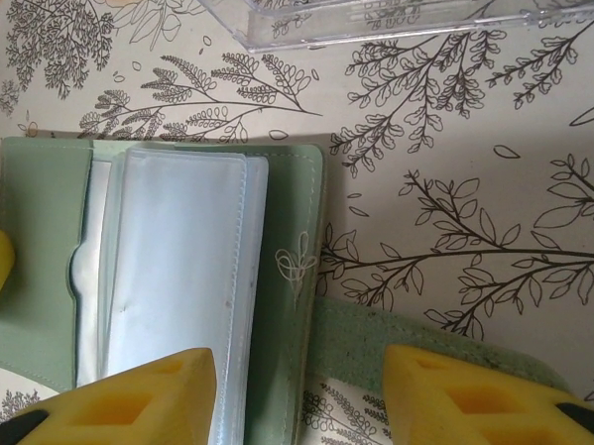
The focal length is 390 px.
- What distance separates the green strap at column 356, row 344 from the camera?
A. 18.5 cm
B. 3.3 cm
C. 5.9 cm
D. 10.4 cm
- D
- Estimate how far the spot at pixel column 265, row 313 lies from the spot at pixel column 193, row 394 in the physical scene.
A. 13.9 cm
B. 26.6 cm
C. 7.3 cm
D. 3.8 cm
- D
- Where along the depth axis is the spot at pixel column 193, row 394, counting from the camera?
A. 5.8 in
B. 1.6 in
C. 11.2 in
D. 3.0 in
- D
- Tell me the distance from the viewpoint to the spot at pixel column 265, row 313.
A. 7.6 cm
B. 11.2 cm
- B
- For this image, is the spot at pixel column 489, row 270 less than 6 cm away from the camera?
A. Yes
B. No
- B
